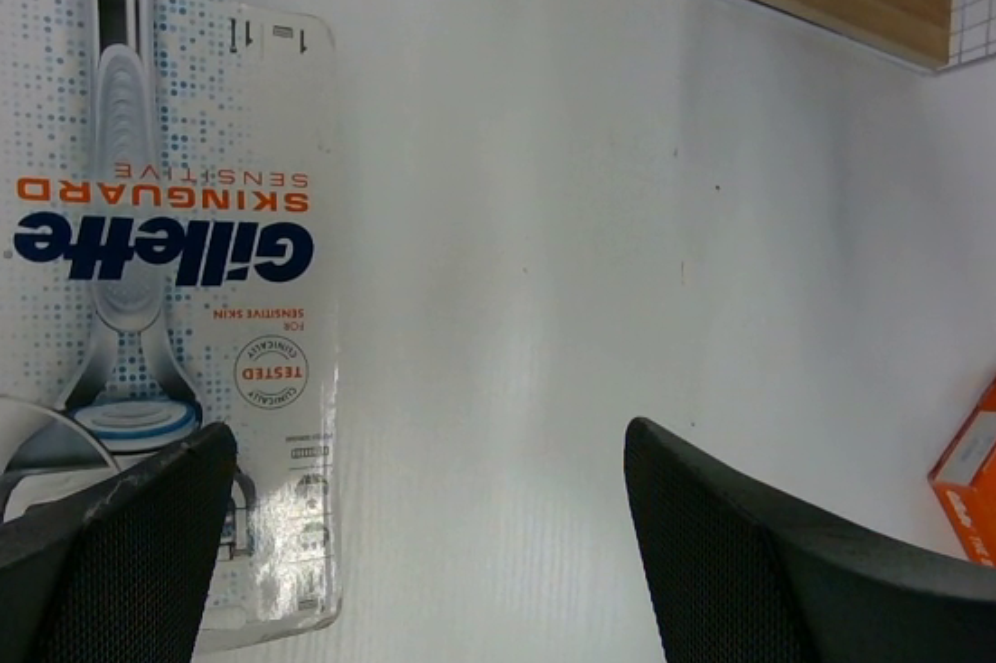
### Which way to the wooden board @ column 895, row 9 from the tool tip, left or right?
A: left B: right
B

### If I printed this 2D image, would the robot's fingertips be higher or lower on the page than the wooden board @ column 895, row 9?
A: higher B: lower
B

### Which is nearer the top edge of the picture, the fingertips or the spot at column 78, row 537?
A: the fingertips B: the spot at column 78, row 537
A

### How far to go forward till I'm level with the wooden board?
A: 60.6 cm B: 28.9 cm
B

